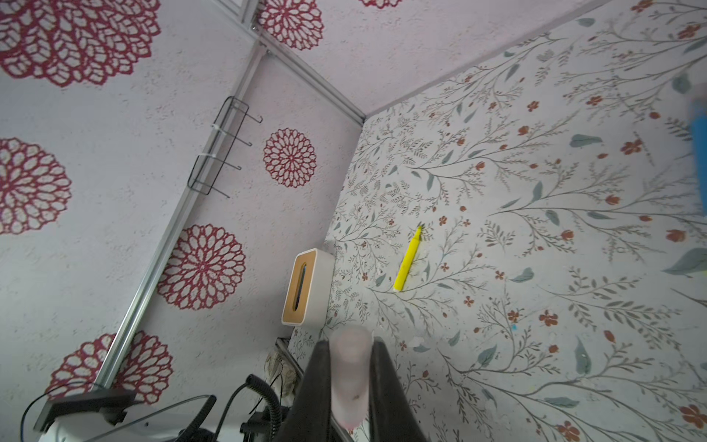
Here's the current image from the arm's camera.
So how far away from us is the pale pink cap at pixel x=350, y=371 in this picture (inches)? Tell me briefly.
Measured from the camera, the pale pink cap at pixel x=350, y=371 is 3.4 in away.
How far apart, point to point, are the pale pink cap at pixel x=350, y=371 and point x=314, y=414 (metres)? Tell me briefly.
The estimated distance from point x=314, y=414 to the pale pink cap at pixel x=350, y=371 is 0.027 m.
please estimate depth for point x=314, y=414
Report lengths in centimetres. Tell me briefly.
The range from the camera to point x=314, y=414 is 6.1 cm.
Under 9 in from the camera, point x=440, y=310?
Nope.
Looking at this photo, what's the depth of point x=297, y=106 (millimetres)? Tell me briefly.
The estimated depth of point x=297, y=106 from the camera is 771 mm.
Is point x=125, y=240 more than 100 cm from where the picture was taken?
Nope.
